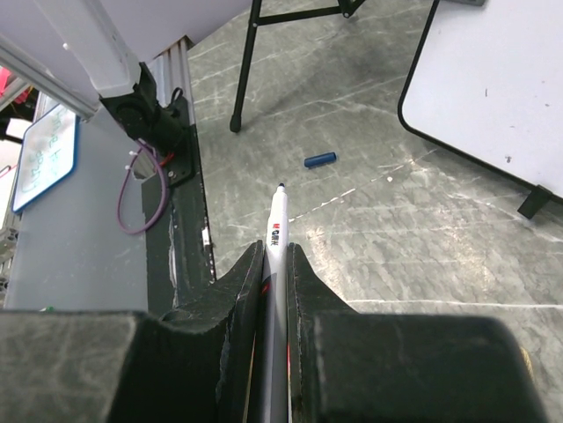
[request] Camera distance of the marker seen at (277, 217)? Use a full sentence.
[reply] From where the picture was taken, the marker seen at (277, 217) is about 15.9 cm away.
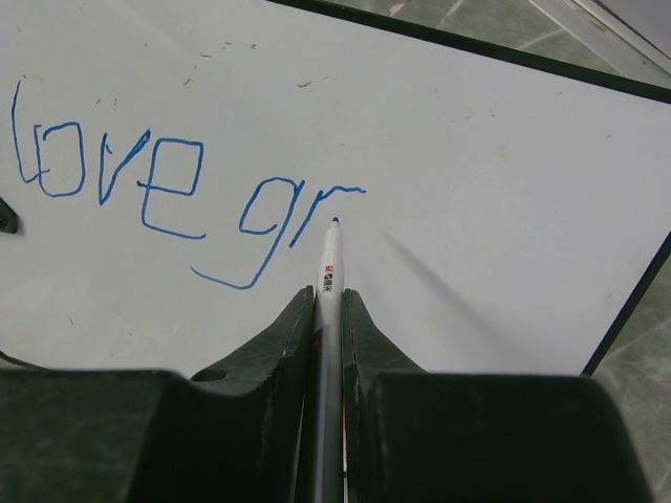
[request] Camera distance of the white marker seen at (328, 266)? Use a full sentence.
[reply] From where the picture was taken, the white marker seen at (328, 266) is about 15.5 cm away.
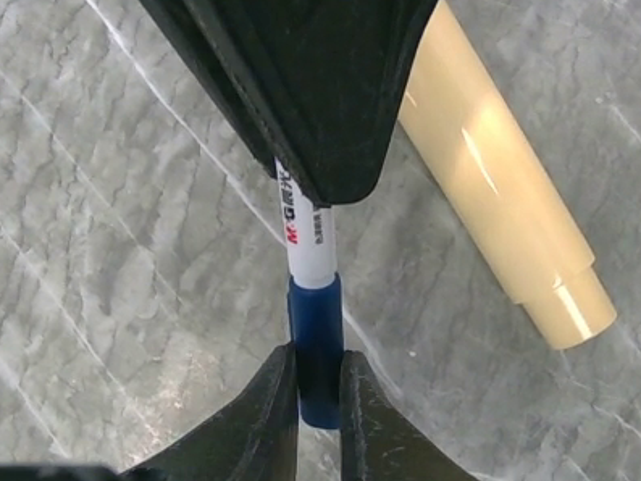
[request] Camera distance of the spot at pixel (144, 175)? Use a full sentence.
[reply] From where the picture was taken, the spot at pixel (144, 175) is about 23.4 cm away.
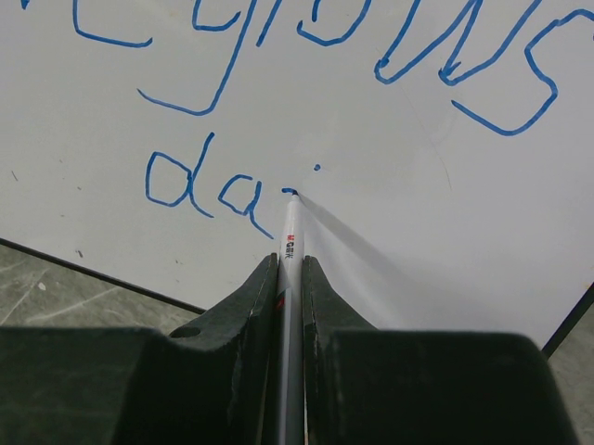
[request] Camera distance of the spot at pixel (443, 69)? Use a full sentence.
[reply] From where the picture was taken, the spot at pixel (443, 69) is about 15.1 cm away.
